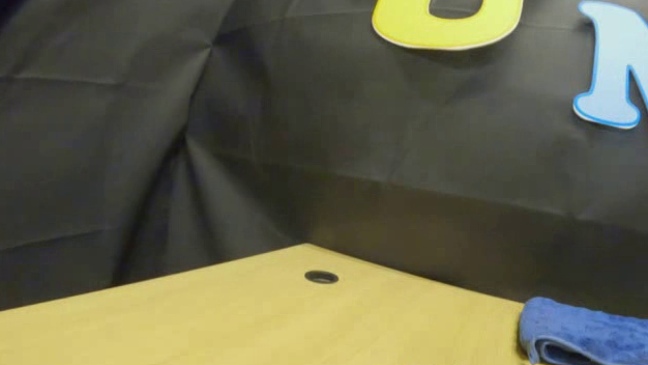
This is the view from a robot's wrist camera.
[request] Work out how far the point at [527, 292] is from the camera's viewpoint.
[reply] 0.516 m
[request] What is the depth value of the point at [500, 264]?
[reply] 0.551 m
[request] Tell me the distance between the point at [473, 165] and the point at [521, 196].
[reply] 0.113 m
[request] Tell me the distance from the viewpoint to the point at [450, 163].
[reply] 0.611 m
